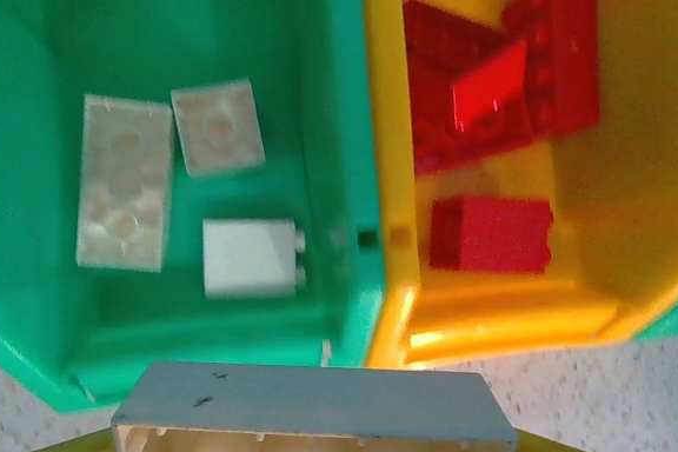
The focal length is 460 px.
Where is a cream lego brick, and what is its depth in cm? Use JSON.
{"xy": [127, 153], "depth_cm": 17.7}
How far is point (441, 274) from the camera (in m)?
0.210
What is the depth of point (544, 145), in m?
0.216
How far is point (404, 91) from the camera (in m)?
0.134
